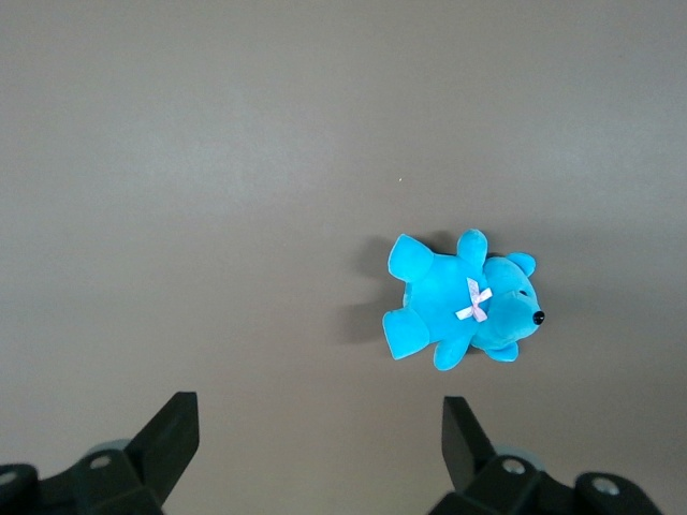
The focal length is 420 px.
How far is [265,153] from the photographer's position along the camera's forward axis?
523 millimetres

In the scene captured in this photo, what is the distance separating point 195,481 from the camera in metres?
0.624

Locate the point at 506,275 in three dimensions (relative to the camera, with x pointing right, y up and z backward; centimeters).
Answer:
(20.0, -1.5, -52.0)

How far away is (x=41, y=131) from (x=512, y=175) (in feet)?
1.966

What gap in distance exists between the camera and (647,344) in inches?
21.37

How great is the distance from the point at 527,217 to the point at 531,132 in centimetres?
10.3

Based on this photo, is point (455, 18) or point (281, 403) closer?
point (455, 18)

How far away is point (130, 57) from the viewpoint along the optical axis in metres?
0.509

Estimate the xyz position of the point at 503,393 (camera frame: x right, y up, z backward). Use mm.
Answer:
(212, -176, -560)

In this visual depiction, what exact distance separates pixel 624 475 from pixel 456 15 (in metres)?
0.681

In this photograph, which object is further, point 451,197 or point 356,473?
point 356,473

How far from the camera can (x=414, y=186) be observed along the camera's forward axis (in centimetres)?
52.0

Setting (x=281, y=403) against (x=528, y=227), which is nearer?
(x=528, y=227)

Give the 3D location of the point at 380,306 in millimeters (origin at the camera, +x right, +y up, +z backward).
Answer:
(46, -58, -562)

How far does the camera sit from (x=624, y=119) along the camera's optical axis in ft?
1.634

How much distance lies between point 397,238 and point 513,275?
0.152m

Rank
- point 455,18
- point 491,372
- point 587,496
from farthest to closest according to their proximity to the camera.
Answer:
point 491,372 > point 455,18 > point 587,496

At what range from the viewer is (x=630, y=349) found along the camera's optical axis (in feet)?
1.786

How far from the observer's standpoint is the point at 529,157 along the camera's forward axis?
50.9cm

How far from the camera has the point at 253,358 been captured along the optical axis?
1.877 ft

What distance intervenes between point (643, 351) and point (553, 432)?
0.160 metres

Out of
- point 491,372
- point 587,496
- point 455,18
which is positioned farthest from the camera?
point 491,372

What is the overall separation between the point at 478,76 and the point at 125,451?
1.713 ft
